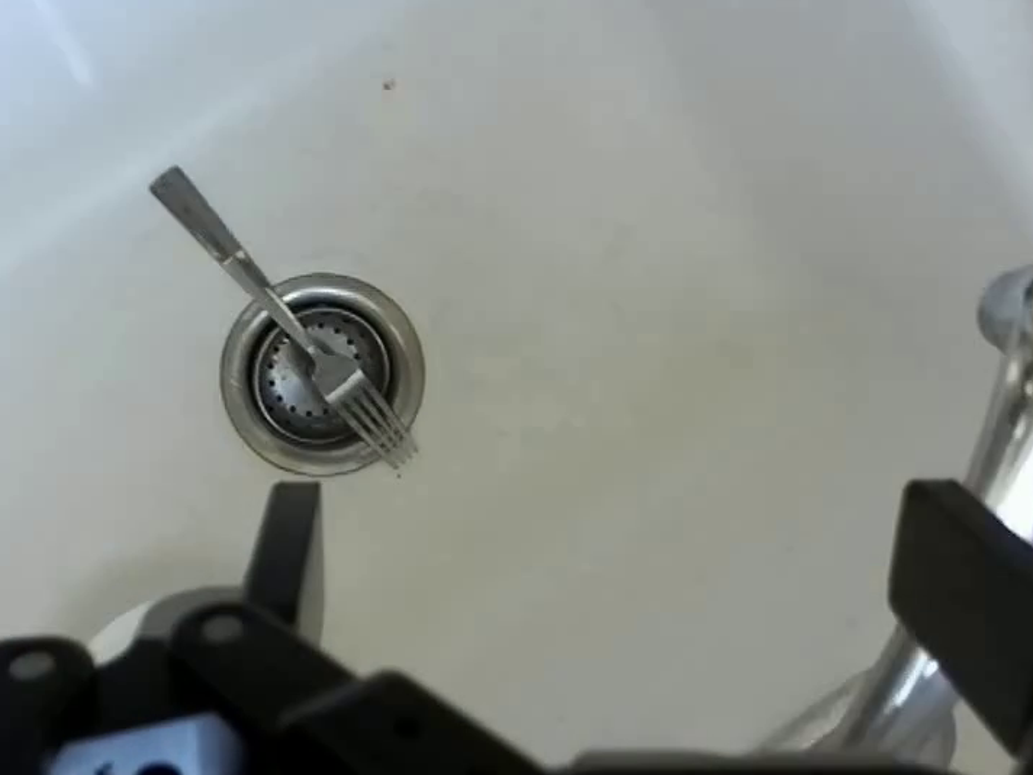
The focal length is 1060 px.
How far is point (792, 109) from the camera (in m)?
0.539
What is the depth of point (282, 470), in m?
0.597
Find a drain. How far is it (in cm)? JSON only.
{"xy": [285, 423], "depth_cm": 59.5}
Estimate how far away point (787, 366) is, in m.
0.613
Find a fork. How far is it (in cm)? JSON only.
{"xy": [356, 401], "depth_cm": 60.0}
